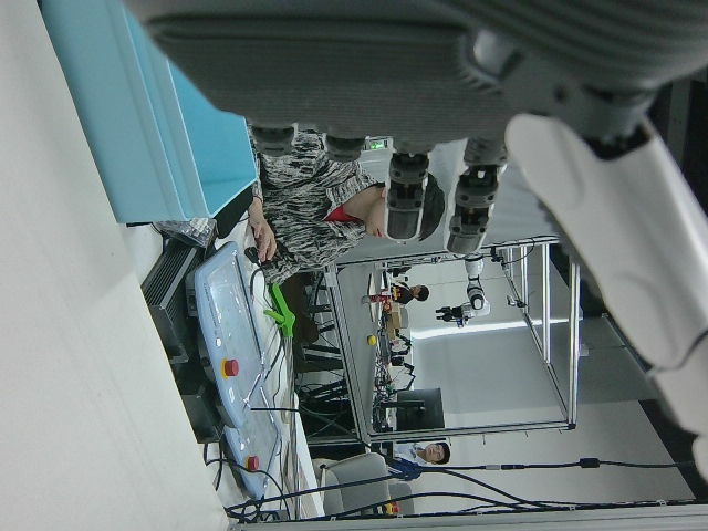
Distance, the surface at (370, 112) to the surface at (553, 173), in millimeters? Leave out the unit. 35
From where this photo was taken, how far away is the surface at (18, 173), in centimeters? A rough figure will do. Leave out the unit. 49
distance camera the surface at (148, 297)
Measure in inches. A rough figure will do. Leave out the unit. 31
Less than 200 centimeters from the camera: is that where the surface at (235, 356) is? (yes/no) Yes
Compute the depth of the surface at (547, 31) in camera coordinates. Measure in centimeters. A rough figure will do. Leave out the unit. 6
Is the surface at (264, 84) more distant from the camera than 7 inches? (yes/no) No
